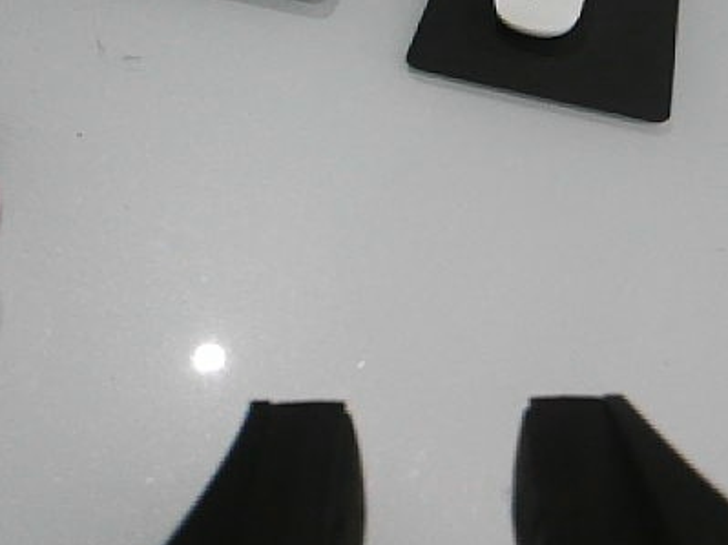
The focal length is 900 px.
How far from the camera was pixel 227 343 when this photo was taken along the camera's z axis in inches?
16.33

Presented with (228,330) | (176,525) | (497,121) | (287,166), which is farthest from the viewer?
(497,121)

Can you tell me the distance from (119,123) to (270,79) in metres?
0.091

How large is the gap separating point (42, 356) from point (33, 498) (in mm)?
66

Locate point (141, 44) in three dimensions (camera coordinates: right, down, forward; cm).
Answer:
(-13.3, -13.7, 54.2)

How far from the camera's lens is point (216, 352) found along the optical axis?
41.1cm

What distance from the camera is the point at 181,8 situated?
566 mm

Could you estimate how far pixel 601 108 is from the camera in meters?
0.529

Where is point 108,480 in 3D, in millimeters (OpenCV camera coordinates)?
(-101, 82, 372)

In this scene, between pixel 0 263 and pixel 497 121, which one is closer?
pixel 0 263

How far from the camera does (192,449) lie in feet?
1.253

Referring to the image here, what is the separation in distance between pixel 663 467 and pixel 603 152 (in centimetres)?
43.4

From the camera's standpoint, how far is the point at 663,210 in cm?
48.2

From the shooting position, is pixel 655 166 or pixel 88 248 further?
pixel 655 166

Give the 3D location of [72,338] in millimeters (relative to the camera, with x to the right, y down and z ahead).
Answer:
(-129, 29, 413)

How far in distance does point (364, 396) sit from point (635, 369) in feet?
0.421

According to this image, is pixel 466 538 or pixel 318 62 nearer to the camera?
pixel 466 538

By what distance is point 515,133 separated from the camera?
512 mm

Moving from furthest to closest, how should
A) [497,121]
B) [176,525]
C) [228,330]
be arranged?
1. [497,121]
2. [228,330]
3. [176,525]

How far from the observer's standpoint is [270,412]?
113mm

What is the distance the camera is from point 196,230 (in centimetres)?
45.5

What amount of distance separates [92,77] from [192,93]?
5.8 centimetres
